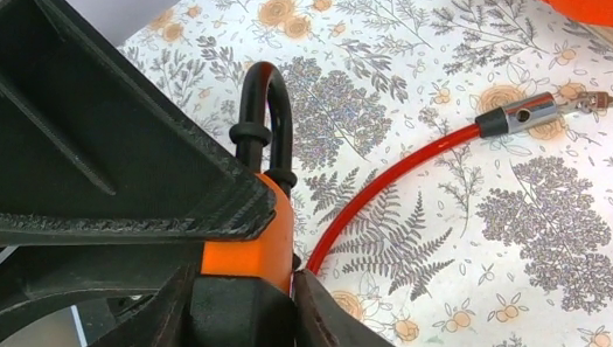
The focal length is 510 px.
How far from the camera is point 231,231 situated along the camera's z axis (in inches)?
4.17

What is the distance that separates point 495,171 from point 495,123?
0.041 metres

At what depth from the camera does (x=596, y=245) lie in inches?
16.13

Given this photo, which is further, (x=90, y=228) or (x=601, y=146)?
(x=601, y=146)

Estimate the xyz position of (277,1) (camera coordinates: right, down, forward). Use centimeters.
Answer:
(-3.7, -20.3, 62.0)

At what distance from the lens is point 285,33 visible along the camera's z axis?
0.595 meters

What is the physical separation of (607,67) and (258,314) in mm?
464

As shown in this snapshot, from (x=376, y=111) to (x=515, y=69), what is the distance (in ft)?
0.420

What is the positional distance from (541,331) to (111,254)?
0.351 meters

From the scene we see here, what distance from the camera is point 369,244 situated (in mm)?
458

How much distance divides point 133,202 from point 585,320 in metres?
0.385

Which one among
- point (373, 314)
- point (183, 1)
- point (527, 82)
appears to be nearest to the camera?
point (373, 314)

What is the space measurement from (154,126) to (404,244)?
36.3cm

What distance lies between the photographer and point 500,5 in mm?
529

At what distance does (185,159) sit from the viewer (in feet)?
0.367

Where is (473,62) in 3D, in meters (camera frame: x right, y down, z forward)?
(0.156, -0.104, 0.510)

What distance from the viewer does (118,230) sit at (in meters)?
0.105

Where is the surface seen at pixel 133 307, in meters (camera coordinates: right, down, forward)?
(-0.177, 0.137, 0.491)

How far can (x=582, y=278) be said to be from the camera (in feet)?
1.319

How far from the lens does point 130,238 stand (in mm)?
108

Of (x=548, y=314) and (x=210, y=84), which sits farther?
(x=210, y=84)

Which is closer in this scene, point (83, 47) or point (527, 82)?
point (83, 47)

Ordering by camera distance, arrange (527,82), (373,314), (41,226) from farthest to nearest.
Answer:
(527,82), (373,314), (41,226)
